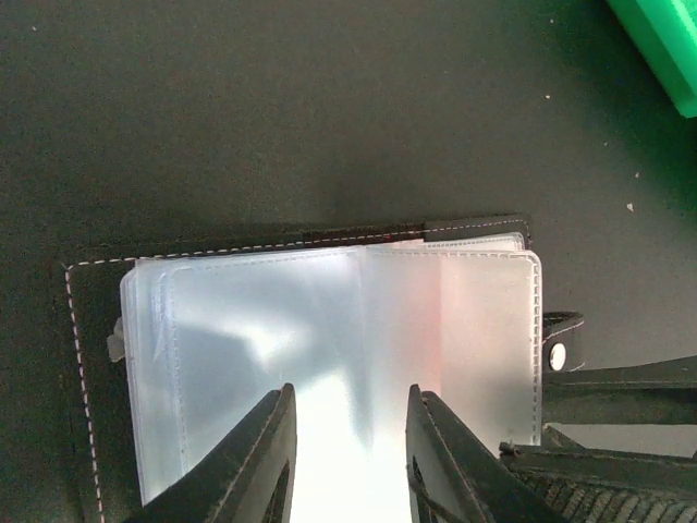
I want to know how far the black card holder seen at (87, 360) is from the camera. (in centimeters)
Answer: 9.5 centimeters
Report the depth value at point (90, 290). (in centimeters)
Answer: 9.5 centimeters
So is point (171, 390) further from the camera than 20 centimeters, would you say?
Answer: no
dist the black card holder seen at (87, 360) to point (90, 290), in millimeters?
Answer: 16 millimeters
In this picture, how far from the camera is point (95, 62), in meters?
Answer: 0.095 meters
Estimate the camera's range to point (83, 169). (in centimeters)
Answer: 9.4 centimeters
